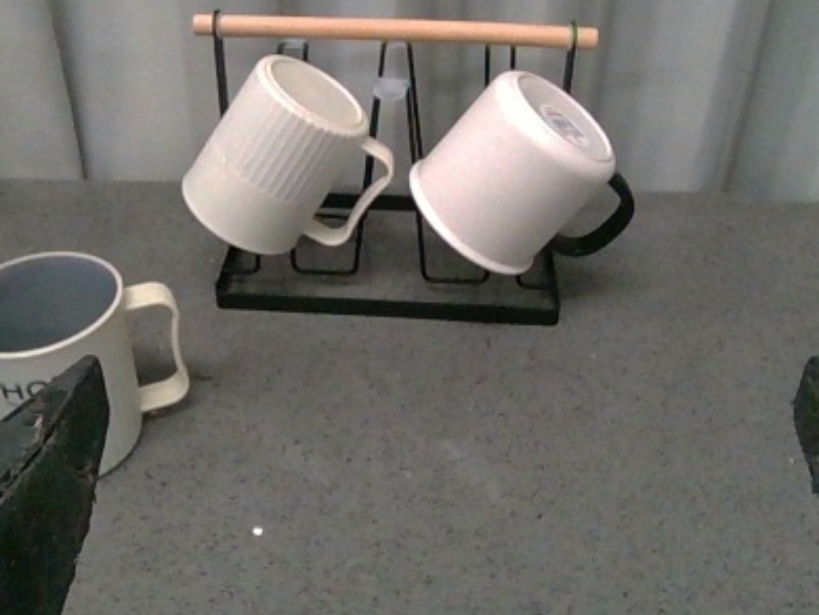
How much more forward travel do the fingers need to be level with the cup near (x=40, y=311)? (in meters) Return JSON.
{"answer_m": 0.277}
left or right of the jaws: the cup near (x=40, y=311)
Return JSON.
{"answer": "left"}
